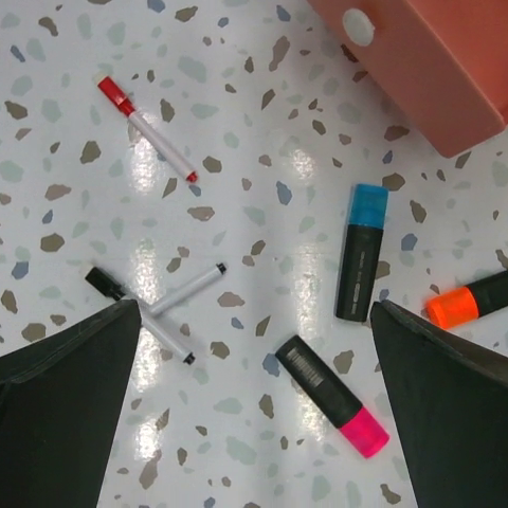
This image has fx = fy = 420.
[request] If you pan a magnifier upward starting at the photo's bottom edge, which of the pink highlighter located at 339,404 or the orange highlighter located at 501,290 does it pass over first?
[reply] The pink highlighter
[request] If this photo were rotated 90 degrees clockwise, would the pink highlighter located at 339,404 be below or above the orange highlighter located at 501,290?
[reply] Above
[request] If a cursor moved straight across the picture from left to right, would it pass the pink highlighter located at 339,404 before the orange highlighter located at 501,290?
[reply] Yes
